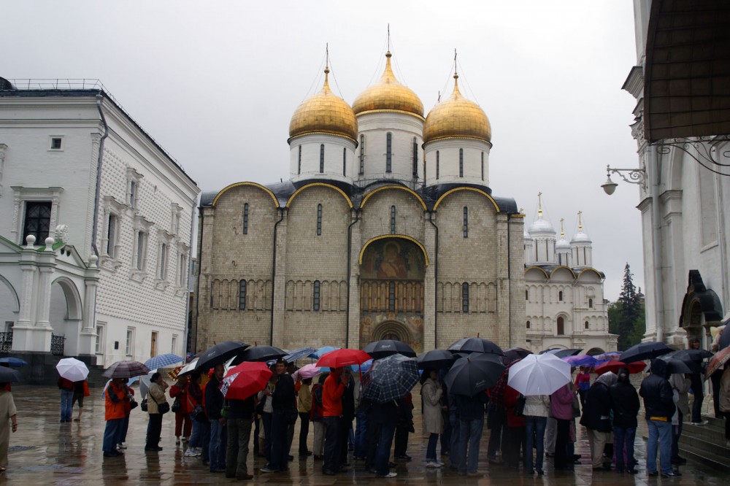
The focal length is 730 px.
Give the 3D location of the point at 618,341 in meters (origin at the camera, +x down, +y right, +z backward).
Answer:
(10.15, 26.22, -75.38)

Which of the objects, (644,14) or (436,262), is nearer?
(644,14)

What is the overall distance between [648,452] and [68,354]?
753 inches

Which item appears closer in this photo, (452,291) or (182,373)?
(182,373)

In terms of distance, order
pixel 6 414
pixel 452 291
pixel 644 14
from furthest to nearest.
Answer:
pixel 452 291 → pixel 644 14 → pixel 6 414

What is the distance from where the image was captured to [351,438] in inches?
441

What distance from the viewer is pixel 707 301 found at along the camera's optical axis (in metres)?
13.5

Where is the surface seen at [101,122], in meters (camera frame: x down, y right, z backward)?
(-4.06, -8.87, -24.52)

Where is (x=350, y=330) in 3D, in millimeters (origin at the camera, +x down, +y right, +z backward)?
(4059, -657, -33656)

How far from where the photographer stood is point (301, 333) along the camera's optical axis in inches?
1341

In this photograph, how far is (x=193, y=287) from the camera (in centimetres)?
4928

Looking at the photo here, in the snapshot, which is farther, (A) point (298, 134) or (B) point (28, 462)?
(A) point (298, 134)

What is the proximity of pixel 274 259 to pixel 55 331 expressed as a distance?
42.2 feet

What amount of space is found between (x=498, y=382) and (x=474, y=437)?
2.69ft

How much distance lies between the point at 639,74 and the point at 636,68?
0.48 feet

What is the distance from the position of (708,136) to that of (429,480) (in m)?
6.60

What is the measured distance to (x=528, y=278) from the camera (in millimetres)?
54281

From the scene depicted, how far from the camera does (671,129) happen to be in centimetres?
1056

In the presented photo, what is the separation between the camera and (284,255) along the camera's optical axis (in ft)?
113

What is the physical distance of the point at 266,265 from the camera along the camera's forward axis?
3469 centimetres

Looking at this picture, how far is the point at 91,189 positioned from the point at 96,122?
2287mm

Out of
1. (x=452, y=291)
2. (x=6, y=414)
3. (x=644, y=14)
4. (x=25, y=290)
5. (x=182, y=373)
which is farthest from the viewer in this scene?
(x=452, y=291)

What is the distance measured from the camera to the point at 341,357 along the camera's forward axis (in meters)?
9.04
